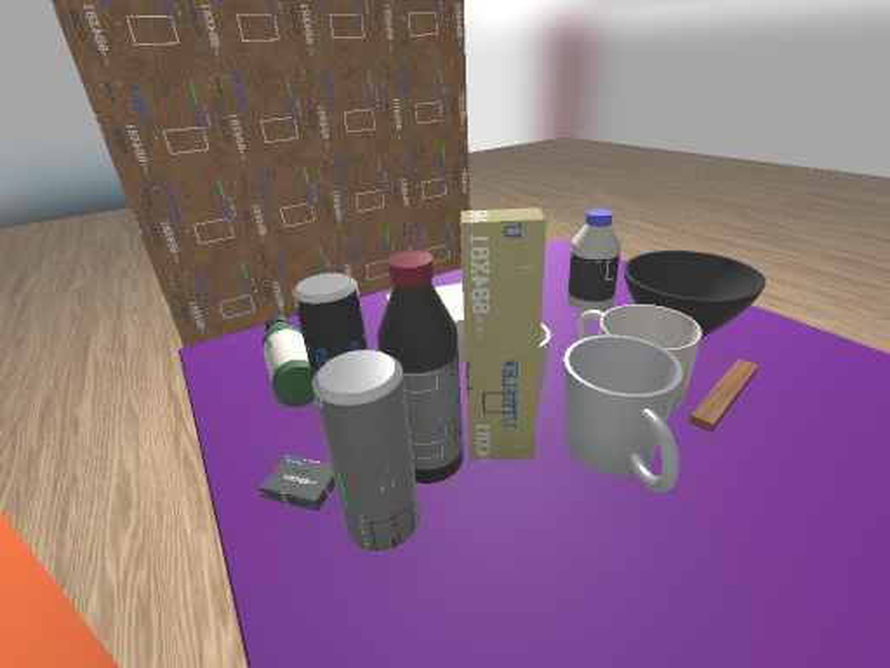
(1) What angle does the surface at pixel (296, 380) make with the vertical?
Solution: approx. 0 degrees
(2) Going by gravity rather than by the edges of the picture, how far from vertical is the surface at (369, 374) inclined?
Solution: approx. 90 degrees
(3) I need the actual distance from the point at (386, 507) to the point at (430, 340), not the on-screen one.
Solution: approx. 0.110 metres
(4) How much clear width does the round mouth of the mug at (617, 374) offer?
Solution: approx. 0.078 metres
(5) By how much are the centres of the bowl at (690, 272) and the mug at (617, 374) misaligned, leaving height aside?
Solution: approx. 0.230 metres
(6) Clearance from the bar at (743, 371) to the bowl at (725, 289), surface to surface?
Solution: approx. 0.038 metres
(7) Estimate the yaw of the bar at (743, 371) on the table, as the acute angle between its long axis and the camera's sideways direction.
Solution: approx. 45 degrees
